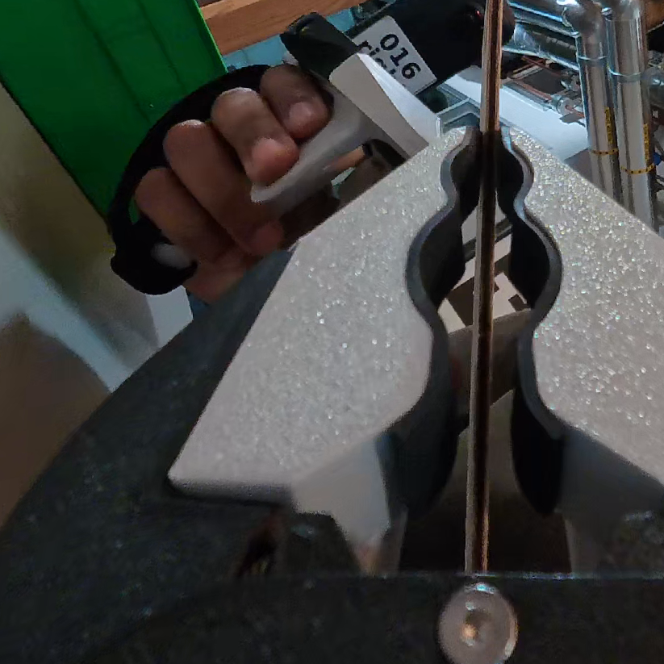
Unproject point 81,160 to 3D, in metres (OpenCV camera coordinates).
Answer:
(-0.136, -0.104, 0.403)

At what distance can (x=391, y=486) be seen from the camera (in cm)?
7.6

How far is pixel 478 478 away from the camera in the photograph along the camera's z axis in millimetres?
142

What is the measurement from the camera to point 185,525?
71mm

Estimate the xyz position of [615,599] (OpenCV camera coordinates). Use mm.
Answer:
(23, 21, 54)

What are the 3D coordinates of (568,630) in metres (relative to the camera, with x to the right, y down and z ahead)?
(0.019, 0.022, 0.053)

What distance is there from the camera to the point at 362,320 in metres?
0.086

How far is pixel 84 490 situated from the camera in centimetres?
7.6

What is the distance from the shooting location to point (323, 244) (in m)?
0.099

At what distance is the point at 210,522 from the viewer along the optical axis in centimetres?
7.1

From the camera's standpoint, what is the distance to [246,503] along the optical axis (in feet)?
0.237

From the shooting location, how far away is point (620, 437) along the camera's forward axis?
6.8 cm
